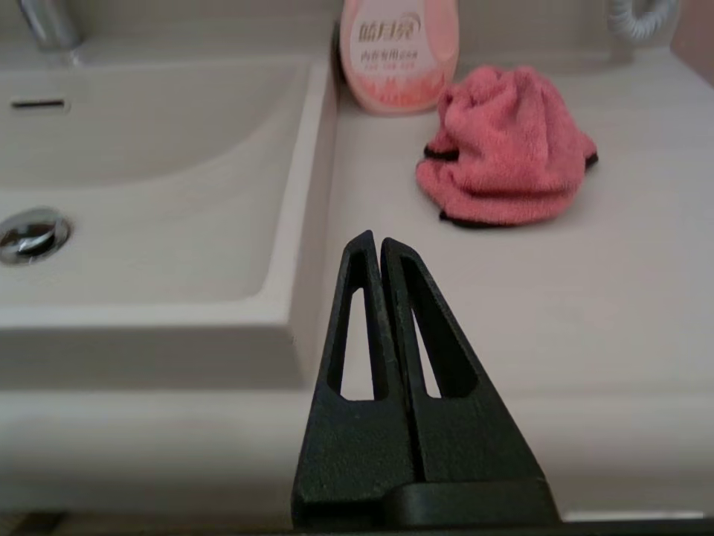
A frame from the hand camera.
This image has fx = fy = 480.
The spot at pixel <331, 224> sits 36.2 cm from the camera.
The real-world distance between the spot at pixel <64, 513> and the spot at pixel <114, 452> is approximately 8.8 cm.
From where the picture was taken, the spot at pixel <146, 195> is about 50.9 cm away.
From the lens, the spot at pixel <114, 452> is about 25.1 cm away.
